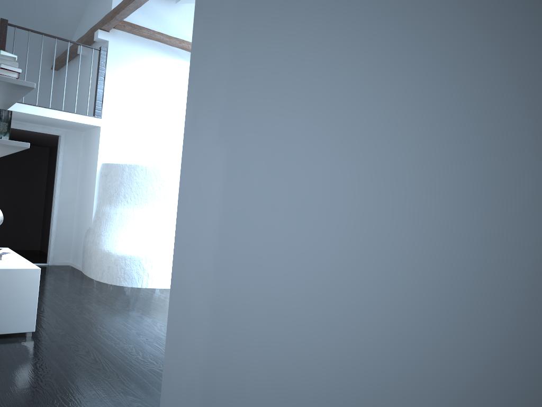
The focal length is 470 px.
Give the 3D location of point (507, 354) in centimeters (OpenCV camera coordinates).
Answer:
(19, 12, 38)

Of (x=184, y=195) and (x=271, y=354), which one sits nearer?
(x=271, y=354)

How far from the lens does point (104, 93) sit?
6.77 m

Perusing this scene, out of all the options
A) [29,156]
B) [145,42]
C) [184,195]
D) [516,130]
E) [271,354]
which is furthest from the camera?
[29,156]

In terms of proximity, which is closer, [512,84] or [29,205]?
[512,84]

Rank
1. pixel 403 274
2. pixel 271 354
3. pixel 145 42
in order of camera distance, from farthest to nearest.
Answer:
pixel 145 42 > pixel 271 354 > pixel 403 274

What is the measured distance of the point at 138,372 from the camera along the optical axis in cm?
292

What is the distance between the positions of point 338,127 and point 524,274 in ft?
0.86

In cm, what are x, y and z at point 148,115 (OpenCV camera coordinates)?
(-187, -134, 718)

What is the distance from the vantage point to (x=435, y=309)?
44 cm

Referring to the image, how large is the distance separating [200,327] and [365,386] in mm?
348

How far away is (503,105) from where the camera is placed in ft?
1.31

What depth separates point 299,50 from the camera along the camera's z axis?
62cm

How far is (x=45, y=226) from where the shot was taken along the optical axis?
29.3ft

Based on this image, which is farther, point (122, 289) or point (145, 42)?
point (145, 42)

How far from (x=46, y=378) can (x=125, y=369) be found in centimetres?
45

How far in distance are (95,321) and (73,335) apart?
1.54 feet

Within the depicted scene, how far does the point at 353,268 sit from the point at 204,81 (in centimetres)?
47

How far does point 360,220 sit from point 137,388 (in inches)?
99.8

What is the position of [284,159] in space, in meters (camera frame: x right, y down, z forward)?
(0.02, -0.06, 0.63)

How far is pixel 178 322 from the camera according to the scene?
83 centimetres

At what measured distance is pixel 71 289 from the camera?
5456mm

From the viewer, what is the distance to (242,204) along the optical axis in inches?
27.5
